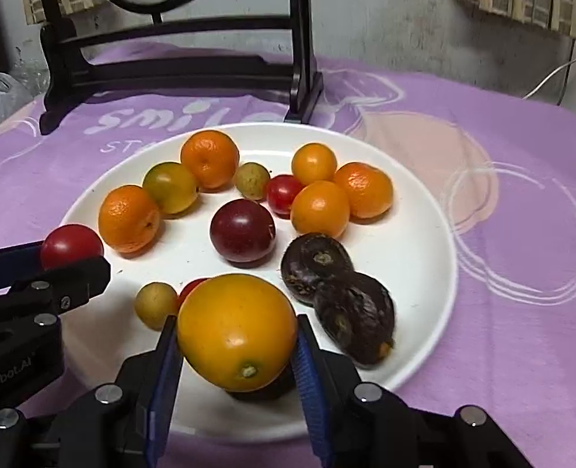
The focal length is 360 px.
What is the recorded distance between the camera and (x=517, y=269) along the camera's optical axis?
0.217 meters

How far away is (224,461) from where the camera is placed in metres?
0.145

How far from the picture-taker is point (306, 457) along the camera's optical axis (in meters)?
0.148

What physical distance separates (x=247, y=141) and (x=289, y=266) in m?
0.143

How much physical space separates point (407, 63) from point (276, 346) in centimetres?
99.1

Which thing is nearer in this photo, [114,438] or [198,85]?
[114,438]

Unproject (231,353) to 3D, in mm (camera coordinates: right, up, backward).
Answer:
(-14, -31, -90)

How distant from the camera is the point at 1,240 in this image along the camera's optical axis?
24.3cm

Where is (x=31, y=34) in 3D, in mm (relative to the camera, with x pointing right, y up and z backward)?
(-999, 820, -1003)

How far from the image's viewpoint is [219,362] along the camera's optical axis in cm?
9.0

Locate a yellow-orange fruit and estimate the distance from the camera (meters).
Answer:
(237,331), 0.091 meters

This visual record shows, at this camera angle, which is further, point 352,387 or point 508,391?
point 508,391

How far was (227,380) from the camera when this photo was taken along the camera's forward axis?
0.301ft

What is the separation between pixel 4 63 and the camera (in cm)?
105.1

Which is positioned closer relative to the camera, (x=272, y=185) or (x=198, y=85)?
(x=272, y=185)

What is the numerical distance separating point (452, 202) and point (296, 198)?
0.430 feet

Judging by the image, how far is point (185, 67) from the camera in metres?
0.384

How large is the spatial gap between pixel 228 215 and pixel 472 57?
937 millimetres
